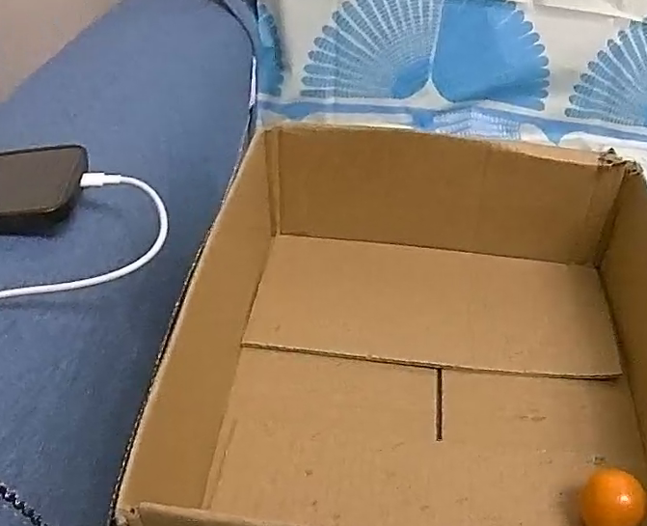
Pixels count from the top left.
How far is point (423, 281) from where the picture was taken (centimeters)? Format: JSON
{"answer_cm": 53.6}
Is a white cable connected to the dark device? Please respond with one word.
Yes
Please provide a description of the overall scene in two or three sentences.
An open cardboard box holds a single round orange object in its lower right corner. To the left is a blue fabric surface on which a dark device rests with a white cable plugged into it. Behind the box is a pale material printed with blue fan-shaped designs.
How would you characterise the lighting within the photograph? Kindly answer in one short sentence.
The scene is evenly lit, with only soft shadows.
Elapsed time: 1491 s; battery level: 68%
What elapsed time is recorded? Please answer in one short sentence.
The recorded elapsed time is 1491 s.
